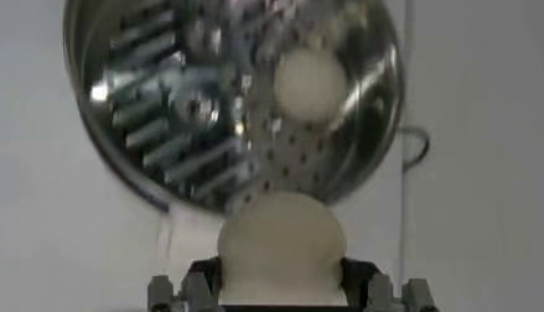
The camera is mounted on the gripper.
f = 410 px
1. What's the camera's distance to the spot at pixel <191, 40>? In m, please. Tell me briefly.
The camera is separated from the spot at pixel <191, 40> by 0.403 m.
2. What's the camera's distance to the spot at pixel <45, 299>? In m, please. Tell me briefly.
The camera is separated from the spot at pixel <45, 299> by 0.431 m.
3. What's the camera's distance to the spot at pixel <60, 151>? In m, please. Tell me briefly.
The camera is separated from the spot at pixel <60, 151> by 0.476 m.
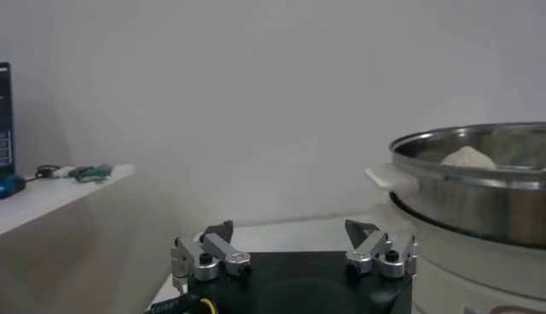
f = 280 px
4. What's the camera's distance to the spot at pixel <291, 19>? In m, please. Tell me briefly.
The camera is separated from the spot at pixel <291, 19> by 0.612 m.
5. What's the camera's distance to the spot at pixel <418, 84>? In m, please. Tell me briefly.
The camera is separated from the spot at pixel <418, 84> by 0.640 m.
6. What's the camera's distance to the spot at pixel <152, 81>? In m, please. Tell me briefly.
The camera is separated from the spot at pixel <152, 81> by 0.656 m.
